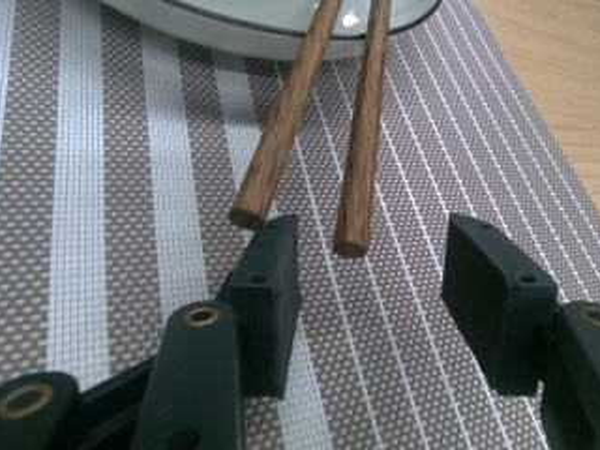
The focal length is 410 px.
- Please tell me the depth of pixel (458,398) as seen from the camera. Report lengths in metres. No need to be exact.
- 0.11 m.
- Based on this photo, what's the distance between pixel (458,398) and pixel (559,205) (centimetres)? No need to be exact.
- 11 cm.
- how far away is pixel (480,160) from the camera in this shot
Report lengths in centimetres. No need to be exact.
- 17 cm.
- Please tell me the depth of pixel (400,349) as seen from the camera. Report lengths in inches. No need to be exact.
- 4 in.
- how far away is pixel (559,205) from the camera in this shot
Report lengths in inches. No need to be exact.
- 7 in.
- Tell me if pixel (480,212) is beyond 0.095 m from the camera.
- Yes.
